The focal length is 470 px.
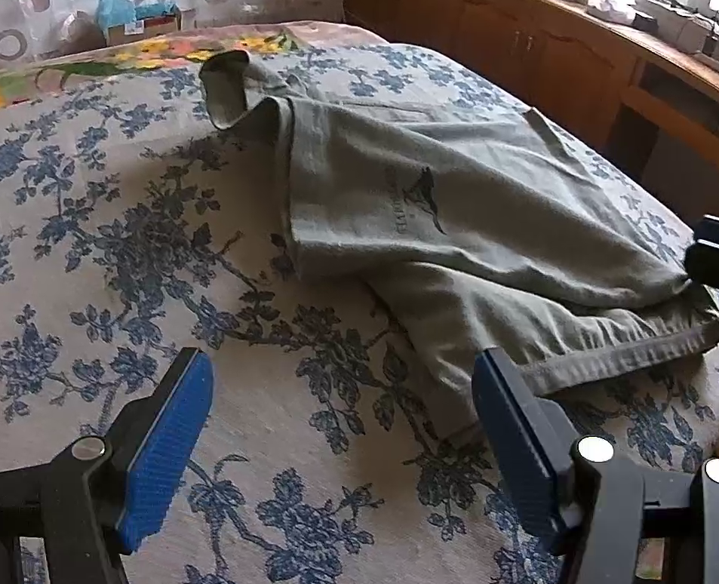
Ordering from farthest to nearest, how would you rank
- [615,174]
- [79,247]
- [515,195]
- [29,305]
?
[615,174], [515,195], [79,247], [29,305]

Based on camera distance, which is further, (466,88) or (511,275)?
(466,88)

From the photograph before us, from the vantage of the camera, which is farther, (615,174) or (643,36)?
(643,36)

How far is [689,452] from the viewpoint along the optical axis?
16.8 cm

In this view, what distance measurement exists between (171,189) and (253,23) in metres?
1.905

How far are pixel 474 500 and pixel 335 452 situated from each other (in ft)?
0.174

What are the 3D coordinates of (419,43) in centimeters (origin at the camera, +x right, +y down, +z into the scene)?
(25.1, -98.4, 166.9)

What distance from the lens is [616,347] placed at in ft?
0.599

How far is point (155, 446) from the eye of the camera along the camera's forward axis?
0.255 feet

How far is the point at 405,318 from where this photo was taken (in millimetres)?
197

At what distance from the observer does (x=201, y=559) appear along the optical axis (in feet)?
0.413

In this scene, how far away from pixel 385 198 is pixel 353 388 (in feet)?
0.328

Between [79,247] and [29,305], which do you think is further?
[79,247]

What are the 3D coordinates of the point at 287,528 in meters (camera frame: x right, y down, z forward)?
(-0.022, 0.078, 0.138)

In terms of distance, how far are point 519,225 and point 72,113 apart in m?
0.336

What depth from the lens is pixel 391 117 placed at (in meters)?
0.335

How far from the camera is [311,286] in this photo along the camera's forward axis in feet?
0.699

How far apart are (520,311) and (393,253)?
60mm

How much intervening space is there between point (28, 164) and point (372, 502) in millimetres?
292

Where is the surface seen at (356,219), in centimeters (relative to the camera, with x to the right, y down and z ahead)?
(-0.1, -3.4, 22.2)

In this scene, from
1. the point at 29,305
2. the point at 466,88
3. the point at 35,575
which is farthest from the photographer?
the point at 466,88

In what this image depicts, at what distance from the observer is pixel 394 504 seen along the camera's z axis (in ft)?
0.489

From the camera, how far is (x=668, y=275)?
8.68 inches
